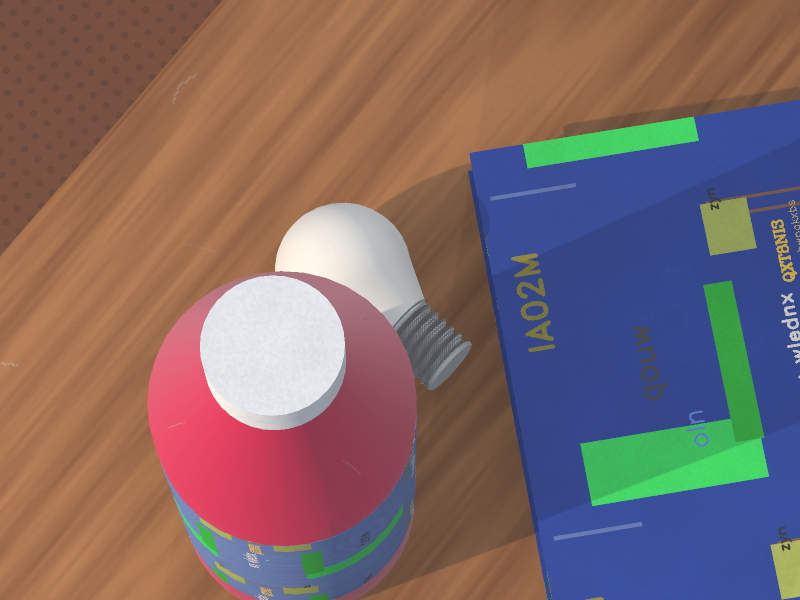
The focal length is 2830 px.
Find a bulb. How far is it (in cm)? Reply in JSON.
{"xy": [377, 275], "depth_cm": 72.0}
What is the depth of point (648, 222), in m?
0.740
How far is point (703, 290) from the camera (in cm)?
73.5
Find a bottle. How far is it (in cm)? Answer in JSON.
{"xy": [288, 436], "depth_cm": 60.1}
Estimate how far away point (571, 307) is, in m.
0.734
